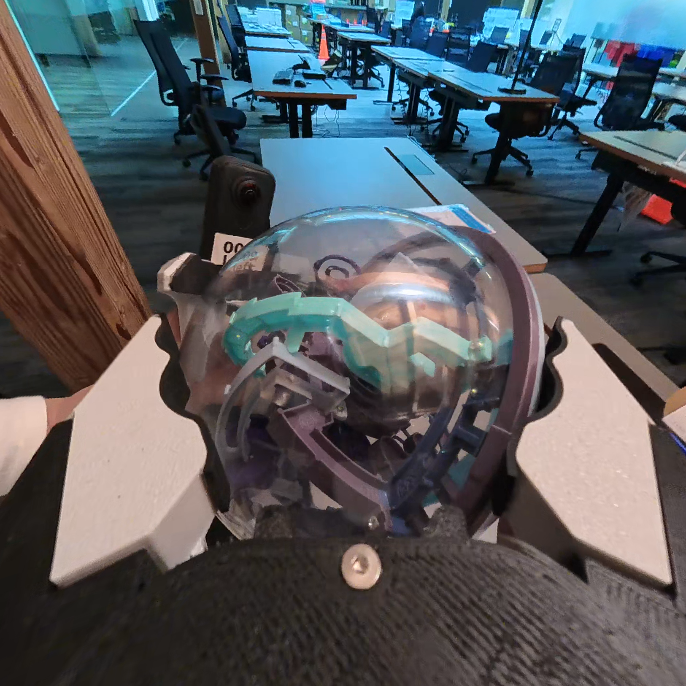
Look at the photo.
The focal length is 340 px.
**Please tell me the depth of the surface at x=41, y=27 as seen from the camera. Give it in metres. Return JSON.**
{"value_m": 3.72}

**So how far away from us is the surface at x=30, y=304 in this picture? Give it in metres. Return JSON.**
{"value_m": 0.65}

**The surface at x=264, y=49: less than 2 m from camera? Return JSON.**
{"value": false}

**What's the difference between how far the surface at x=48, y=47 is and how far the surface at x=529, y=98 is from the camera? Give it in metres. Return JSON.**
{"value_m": 1.19}

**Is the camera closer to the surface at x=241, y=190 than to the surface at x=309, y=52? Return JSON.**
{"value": true}

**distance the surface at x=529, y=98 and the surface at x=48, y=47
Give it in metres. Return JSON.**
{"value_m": 5.14}

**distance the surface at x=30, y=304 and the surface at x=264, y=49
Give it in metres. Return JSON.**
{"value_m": 4.71}

